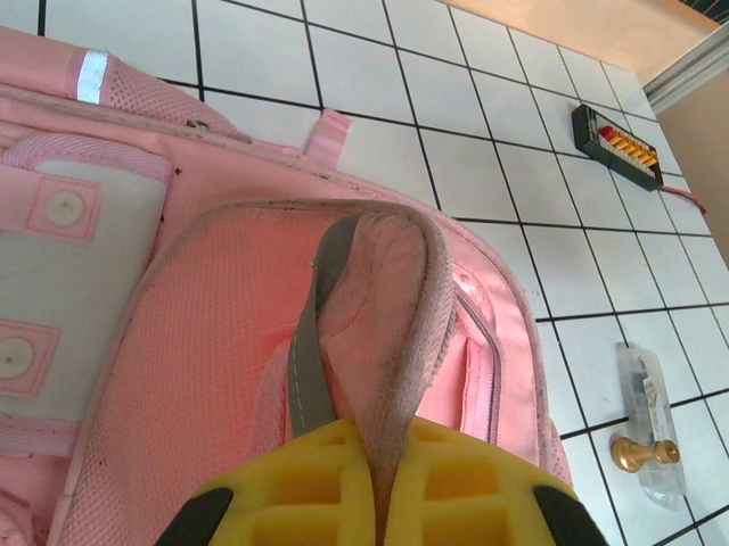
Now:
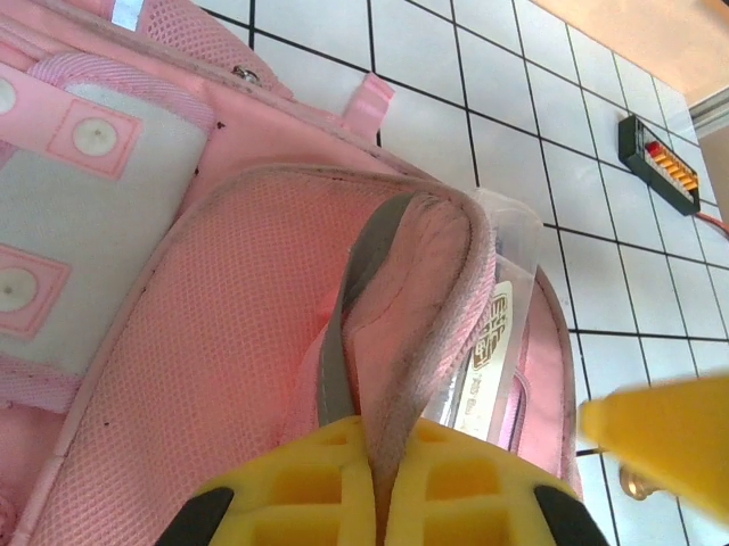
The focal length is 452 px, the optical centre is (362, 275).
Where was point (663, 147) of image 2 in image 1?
[617, 129]
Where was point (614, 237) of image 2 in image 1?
[579, 223]
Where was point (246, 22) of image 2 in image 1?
[198, 82]
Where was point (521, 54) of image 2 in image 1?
[465, 64]
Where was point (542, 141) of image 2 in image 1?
[496, 143]
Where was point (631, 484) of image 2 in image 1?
[622, 458]
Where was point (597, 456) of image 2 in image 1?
[585, 436]
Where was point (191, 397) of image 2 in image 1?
[179, 433]
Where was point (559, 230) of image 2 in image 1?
[523, 225]
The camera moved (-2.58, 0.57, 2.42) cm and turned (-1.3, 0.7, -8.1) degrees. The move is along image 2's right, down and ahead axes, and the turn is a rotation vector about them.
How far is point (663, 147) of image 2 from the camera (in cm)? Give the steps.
Same point in image 1: (617, 129)
Lens distortion: small
With the camera's turn undone = (617, 129) rotated by (1.3, -0.7, 8.1) degrees = (630, 156)
Shift in x = 630 - 663 = -33 px
Pixels from centre = 630 - 362 = 268 px
Depth = (focal length * move right - pixels from centre * move ahead) / shift = (452 * (-2.58) - 268 * 2.42) / (-33) = (-1166.16 - 648.56) / (-33) = -1814.72 / (-33) = 55.0 cm
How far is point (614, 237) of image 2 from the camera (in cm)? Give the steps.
Same point in image 1: (579, 223)
Lens distortion: small
With the camera's turn undone = (579, 223) rotated by (1.3, -0.7, 8.1) degrees = (579, 244)
Shift in x = 579 - 614 = -35 px
Pixels from centre = 579 - 362 = 217 px
Depth = (focal length * move right - pixels from centre * move ahead) / shift = (452 * (-2.58) - 217 * 2.42) / (-35) = (-1166.16 - 525.14) / (-35) = -1691.3 / (-35) = 48.3 cm
